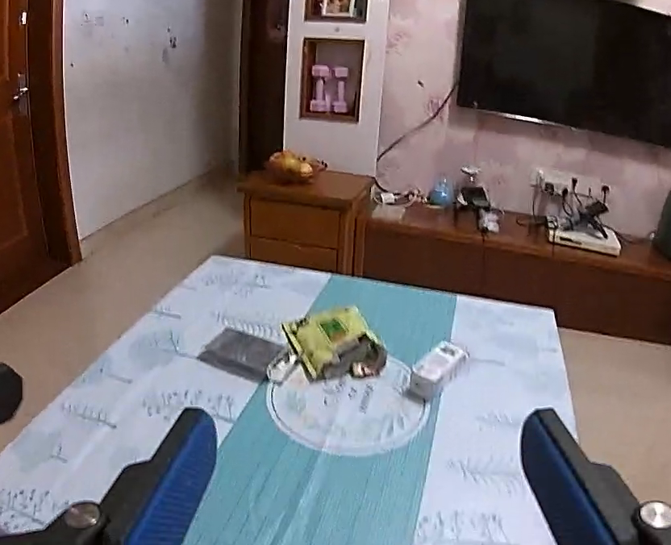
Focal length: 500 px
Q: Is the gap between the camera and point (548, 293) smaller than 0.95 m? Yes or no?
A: No.
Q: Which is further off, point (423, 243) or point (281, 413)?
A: Point (423, 243).
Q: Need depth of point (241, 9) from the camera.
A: 3.40 m.
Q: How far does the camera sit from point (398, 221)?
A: 2.04 m.
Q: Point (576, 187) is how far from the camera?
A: 2.09 m.
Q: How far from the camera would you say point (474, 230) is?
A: 1.98 m.
